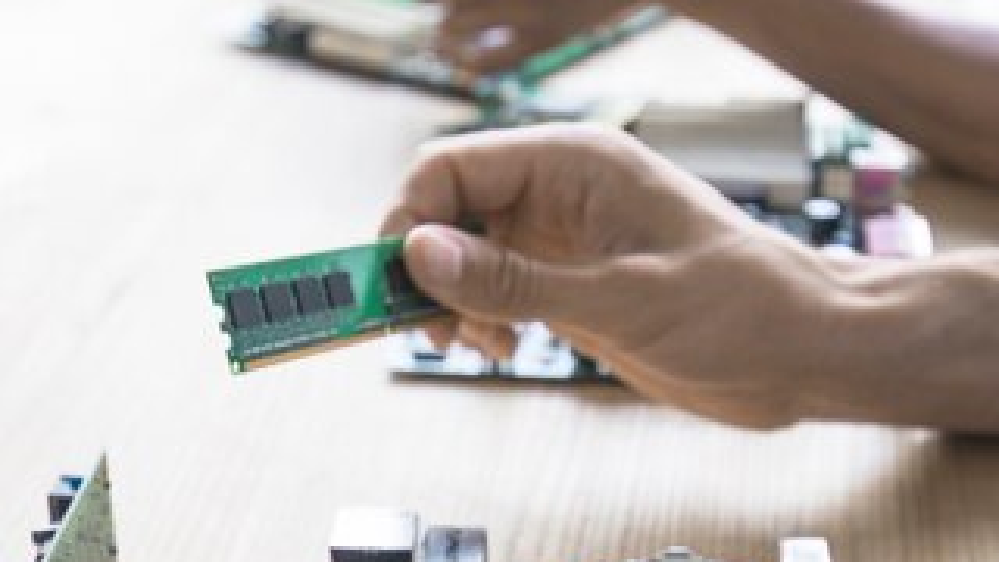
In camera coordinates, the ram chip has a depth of 35.9 in.
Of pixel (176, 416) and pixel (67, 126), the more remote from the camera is pixel (67, 126).
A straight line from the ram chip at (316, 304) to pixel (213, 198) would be 8.5 in long.
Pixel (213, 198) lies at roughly 43.8 in from the camera.
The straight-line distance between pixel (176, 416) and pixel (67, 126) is 9.3 in.
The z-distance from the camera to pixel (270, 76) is 48.5 in.
